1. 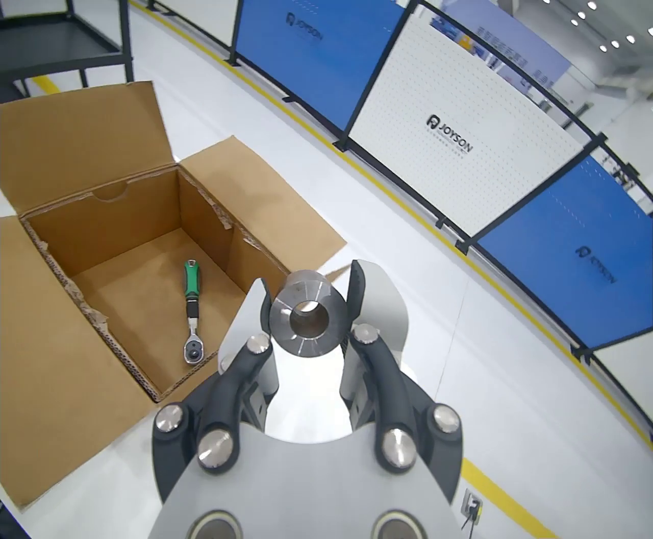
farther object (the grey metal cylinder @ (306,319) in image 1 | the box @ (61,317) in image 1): the box
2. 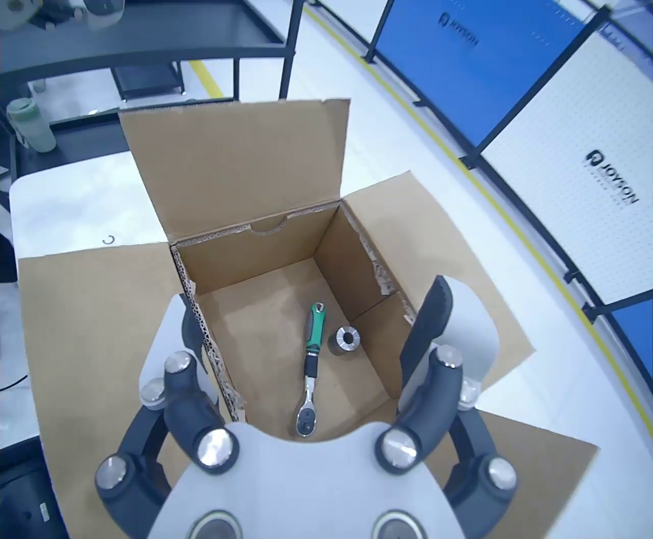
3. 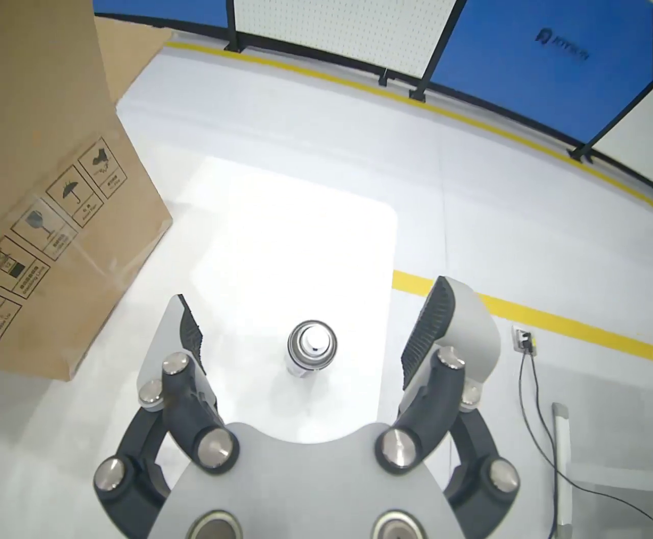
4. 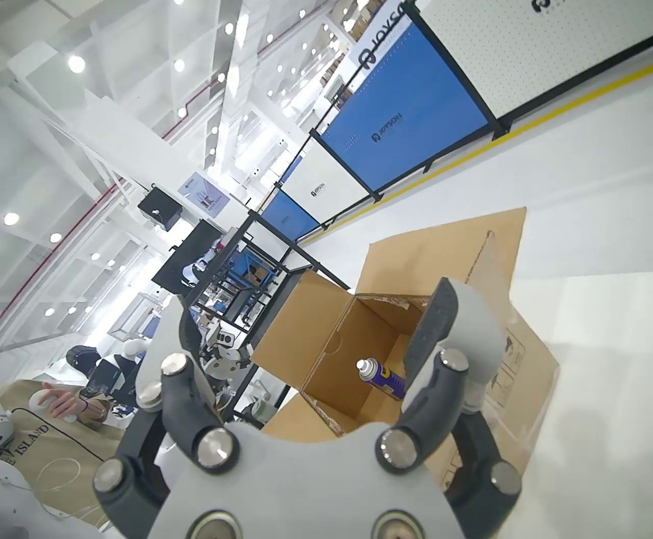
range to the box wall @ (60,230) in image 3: 0.20 metres
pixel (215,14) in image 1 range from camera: 2.15 metres
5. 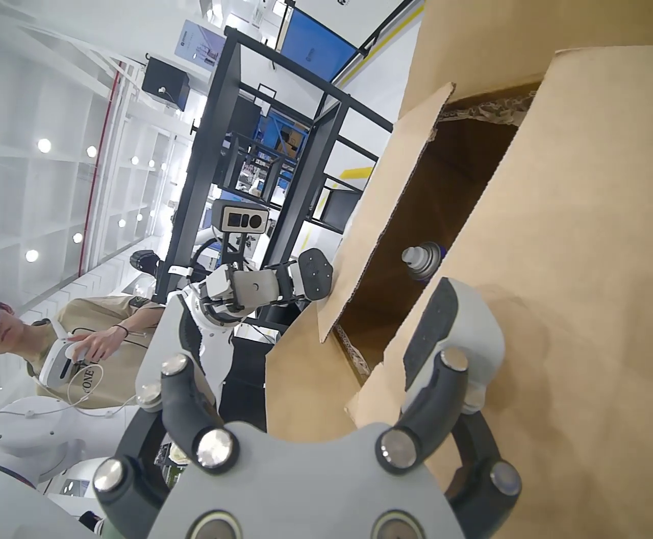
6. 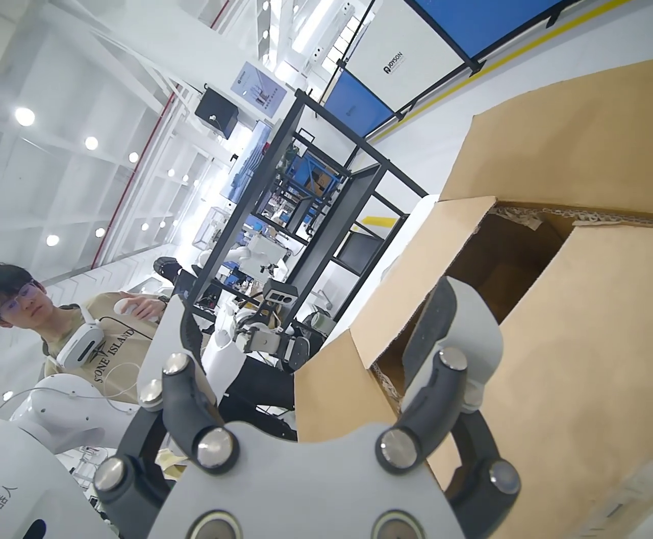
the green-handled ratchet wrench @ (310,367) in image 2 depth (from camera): 0.38 metres
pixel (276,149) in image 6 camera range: 0.77 metres
